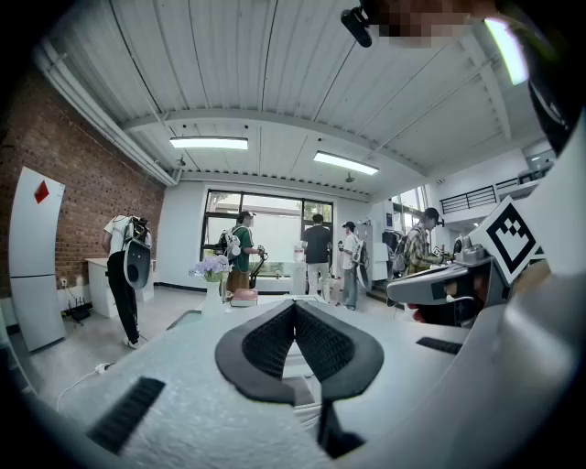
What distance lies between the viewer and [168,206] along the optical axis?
2.666m

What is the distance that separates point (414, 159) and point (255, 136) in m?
2.926

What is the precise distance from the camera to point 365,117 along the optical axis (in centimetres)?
139.4

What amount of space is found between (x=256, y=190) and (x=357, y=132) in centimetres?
257.1

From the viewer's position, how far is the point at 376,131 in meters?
1.582

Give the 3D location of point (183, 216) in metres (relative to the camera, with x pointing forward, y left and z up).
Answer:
(2.780, 2.632, 0.389)

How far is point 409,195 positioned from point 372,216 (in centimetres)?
306.9

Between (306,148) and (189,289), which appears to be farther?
(189,289)

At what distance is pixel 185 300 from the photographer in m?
2.152

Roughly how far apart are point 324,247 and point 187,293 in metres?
3.126

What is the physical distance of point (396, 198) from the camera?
4.728m

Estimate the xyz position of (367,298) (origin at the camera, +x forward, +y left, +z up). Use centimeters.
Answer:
(290.2, -177.2, -156.9)

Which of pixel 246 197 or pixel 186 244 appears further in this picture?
pixel 246 197

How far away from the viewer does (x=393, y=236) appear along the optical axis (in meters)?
3.645

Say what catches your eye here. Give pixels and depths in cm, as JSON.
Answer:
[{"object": "flower", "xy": [211, 272], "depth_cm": 48.3}]

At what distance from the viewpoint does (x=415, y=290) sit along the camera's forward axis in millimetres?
116

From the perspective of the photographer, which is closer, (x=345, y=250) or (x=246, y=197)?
(x=345, y=250)

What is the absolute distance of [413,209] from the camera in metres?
4.826
